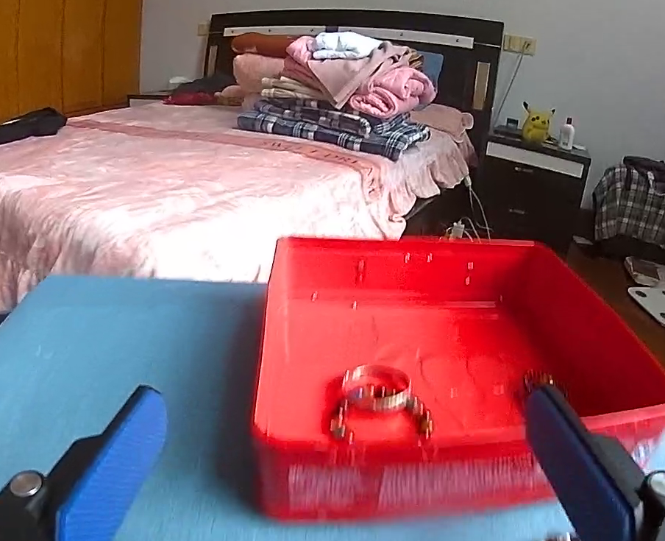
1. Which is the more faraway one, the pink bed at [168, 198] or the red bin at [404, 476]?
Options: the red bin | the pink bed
the pink bed
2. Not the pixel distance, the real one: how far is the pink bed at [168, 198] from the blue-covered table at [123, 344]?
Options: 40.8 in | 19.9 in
19.9 in
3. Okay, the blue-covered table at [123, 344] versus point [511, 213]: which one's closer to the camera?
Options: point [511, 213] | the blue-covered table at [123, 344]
the blue-covered table at [123, 344]
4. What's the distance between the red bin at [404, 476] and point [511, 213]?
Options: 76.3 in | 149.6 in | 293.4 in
76.3 in
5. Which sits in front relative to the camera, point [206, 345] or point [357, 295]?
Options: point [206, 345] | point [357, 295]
point [206, 345]
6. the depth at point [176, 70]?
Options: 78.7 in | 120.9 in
120.9 in
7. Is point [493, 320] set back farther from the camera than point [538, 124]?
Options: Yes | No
No
